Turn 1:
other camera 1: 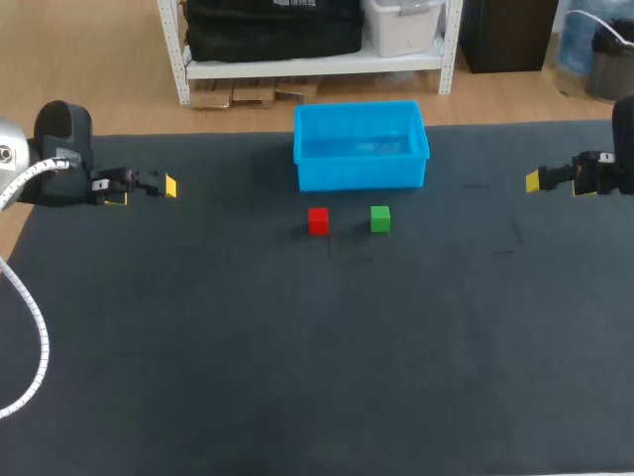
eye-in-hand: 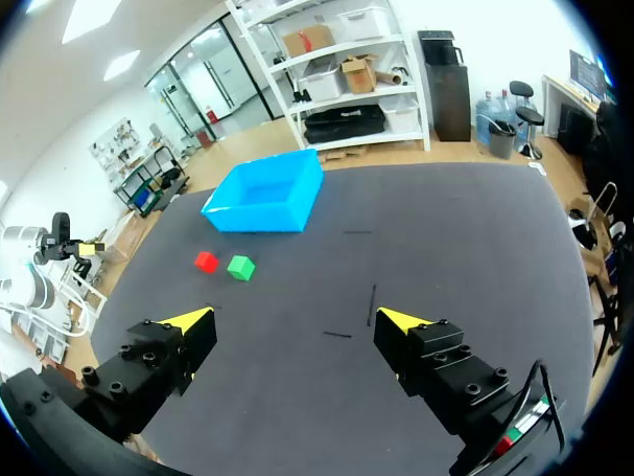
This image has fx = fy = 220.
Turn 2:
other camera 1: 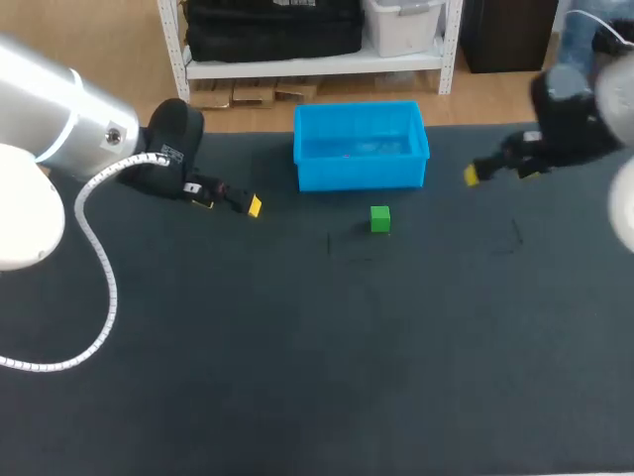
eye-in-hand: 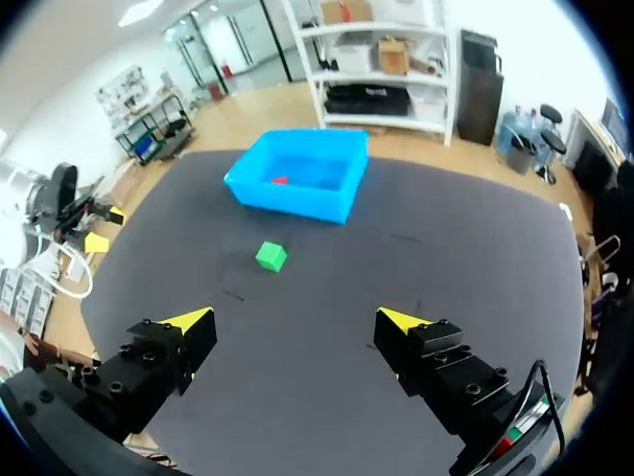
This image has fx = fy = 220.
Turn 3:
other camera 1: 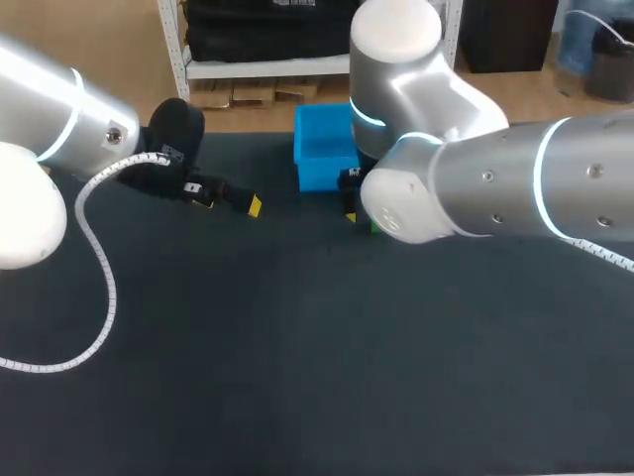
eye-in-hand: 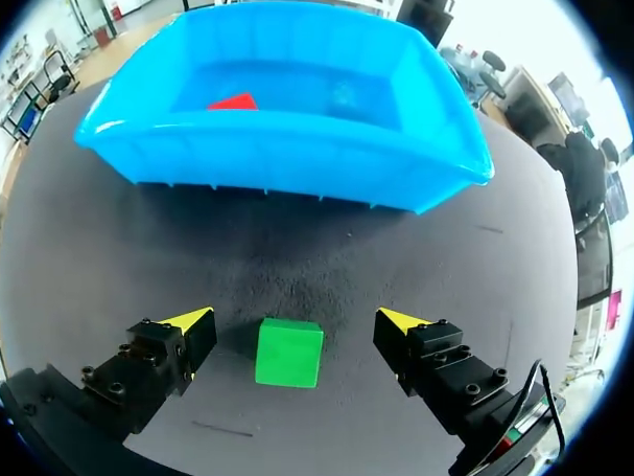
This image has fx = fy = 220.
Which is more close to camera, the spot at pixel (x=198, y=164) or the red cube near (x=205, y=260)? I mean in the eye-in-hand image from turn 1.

the red cube near (x=205, y=260)

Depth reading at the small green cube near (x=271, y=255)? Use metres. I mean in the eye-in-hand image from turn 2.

Its depth is about 0.3 m.

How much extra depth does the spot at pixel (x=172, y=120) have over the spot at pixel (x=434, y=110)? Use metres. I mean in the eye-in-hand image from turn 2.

1.5 m behind.

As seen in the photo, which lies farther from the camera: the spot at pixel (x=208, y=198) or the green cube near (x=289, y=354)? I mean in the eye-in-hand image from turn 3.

The spot at pixel (x=208, y=198) is farther.

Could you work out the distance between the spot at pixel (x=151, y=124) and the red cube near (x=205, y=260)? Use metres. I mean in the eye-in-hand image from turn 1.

Around 5.2 m, point to point.

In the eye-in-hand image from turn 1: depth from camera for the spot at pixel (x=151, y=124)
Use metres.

The camera is 3.4 m from the spot at pixel (x=151, y=124).

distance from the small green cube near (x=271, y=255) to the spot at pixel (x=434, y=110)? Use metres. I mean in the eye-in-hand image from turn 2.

Somewhere around 1.7 m.

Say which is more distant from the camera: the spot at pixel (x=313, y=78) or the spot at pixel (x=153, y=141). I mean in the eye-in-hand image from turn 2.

It's the spot at pixel (x=153, y=141).

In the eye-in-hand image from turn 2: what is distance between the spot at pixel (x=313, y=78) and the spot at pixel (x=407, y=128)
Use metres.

Around 0.9 m, point to point.

